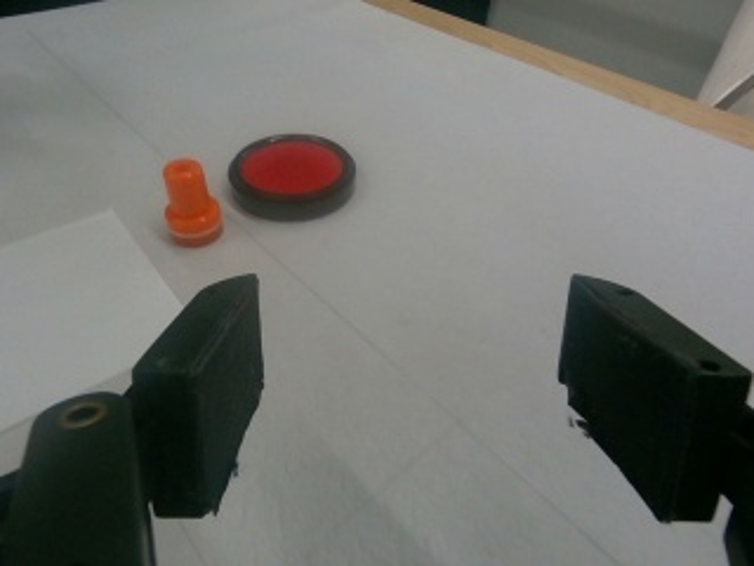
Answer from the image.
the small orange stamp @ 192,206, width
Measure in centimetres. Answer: 2.2
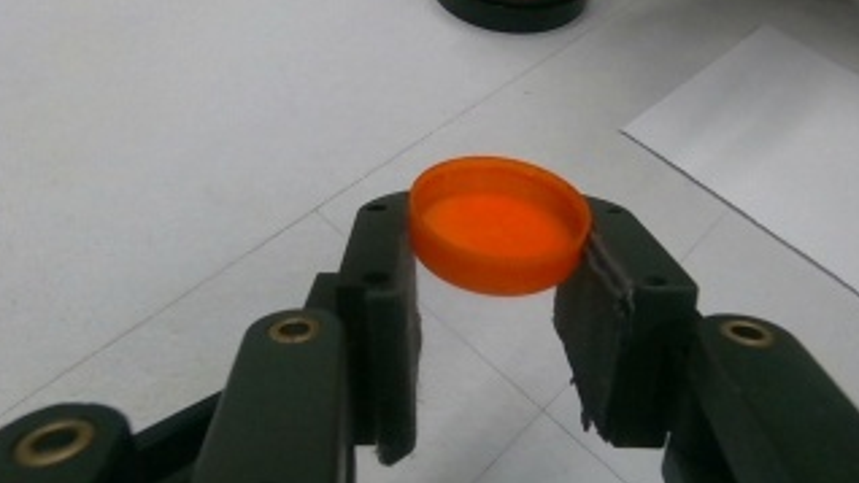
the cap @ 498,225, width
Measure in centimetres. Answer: 3.2
